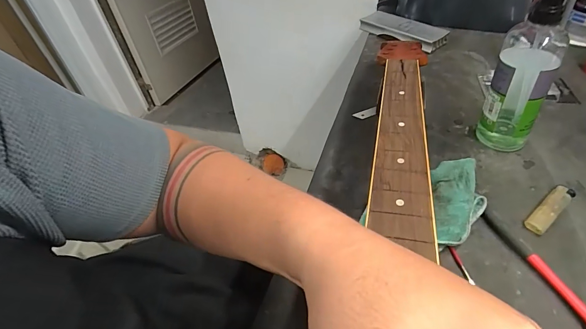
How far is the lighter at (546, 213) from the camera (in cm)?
36.4
